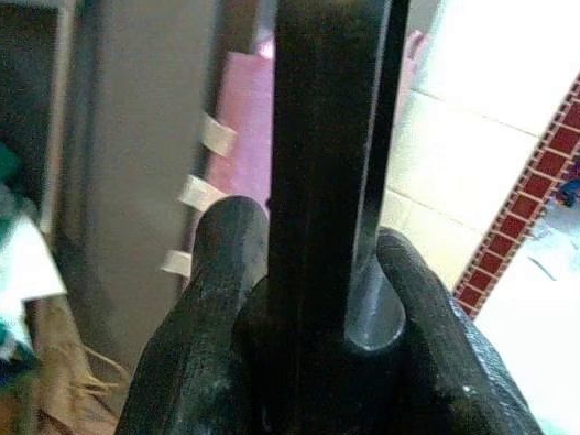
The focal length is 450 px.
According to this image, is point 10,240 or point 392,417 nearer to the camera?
point 392,417

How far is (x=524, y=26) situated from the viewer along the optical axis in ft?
2.83

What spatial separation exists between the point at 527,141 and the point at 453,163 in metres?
0.15

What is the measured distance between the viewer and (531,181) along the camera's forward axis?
35.44 inches

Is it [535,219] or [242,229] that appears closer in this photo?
[242,229]

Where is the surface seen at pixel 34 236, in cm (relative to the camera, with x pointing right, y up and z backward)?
(-37.6, -2.8, -64.4)

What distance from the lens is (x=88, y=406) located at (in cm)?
80.9

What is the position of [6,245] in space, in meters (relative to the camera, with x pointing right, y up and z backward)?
(-0.399, -0.039, -0.611)

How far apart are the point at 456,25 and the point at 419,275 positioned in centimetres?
99.3

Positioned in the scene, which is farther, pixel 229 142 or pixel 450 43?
pixel 450 43

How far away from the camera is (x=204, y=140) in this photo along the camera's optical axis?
507 millimetres

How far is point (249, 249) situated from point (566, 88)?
955 millimetres

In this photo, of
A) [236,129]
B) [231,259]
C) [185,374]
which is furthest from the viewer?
[236,129]

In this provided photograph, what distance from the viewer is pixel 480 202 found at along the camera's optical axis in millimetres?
990

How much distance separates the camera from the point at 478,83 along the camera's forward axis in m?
0.94

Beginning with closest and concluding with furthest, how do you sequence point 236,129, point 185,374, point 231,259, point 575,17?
point 185,374 → point 231,259 → point 236,129 → point 575,17

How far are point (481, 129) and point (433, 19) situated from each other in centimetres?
24.6

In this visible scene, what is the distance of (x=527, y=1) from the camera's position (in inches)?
33.20

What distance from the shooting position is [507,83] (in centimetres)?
91.0

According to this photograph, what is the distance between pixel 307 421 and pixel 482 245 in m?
1.01

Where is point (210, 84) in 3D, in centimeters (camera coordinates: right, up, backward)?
(-8.5, 14.2, -47.8)

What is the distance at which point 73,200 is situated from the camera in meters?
0.66

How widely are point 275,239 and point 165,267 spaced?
0.56m
